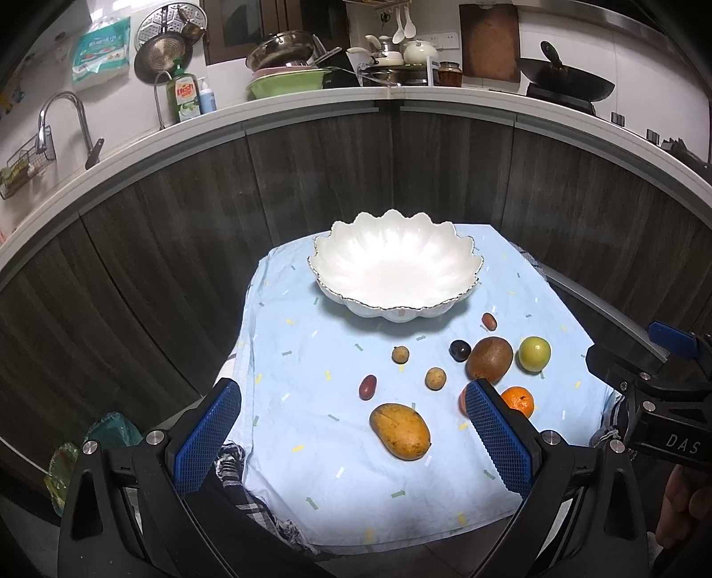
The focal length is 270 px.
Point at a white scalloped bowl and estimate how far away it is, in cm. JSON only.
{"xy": [394, 267], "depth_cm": 50.1}
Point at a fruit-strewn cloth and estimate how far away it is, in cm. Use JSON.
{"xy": [317, 464], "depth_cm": 25.7}
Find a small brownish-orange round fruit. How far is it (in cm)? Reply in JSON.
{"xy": [517, 398], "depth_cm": 25.3}
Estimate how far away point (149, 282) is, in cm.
48.5
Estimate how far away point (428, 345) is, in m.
0.369
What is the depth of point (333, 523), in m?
0.206
